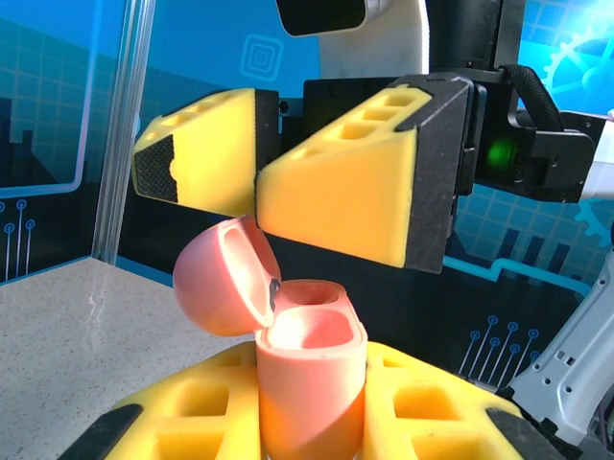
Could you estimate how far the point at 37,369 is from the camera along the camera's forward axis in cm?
45.7

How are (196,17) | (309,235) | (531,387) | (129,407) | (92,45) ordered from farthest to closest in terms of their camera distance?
1. (196,17)
2. (92,45)
3. (531,387)
4. (309,235)
5. (129,407)

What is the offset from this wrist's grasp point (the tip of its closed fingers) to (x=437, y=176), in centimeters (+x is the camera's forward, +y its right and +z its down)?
(0.5, 3.3, -4.8)

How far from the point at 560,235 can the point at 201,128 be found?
686 mm

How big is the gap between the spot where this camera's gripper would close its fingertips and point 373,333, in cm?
68.1

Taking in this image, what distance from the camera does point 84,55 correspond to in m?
0.65

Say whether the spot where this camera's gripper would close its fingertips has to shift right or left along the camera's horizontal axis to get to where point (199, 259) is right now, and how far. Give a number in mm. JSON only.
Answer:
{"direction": "left", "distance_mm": 22}

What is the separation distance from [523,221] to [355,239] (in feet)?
2.17

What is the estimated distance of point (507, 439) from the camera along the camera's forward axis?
0.06 meters

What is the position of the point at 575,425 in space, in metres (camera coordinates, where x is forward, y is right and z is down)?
(0.343, 0.249, 0.182)

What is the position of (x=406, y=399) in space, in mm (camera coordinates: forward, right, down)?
(69, 19, 32)

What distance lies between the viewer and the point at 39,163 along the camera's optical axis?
0.63 m

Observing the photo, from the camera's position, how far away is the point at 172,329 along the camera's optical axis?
2.010ft

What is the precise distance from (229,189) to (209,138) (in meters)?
0.02

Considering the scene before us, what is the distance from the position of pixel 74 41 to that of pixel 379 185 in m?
0.74

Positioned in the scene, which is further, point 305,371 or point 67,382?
point 67,382

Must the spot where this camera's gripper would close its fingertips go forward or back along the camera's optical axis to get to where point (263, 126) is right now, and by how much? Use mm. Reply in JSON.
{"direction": "forward", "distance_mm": 66}

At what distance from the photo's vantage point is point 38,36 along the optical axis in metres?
0.57

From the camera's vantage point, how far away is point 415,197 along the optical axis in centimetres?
9.1

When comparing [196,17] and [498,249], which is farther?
[196,17]

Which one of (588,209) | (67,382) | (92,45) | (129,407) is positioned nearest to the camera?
(129,407)

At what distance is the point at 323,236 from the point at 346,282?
0.66m

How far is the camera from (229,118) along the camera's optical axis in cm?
14.4

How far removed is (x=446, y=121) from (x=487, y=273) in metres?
0.65

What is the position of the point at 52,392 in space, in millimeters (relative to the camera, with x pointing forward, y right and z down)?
(431, -297, 190)

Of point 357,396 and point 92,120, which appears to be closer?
point 357,396

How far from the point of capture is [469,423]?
6.1cm
